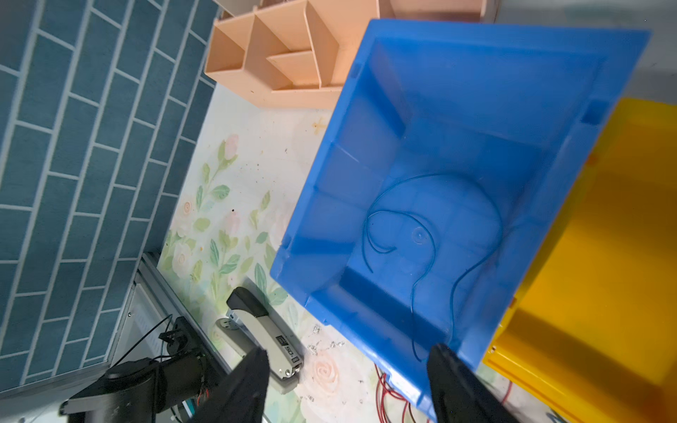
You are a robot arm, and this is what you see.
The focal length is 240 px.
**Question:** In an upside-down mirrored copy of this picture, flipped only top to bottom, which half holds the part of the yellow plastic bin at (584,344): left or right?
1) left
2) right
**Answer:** 2

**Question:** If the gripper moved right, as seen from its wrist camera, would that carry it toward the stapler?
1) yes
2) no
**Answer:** 2

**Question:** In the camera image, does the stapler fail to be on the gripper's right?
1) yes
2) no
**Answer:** 1

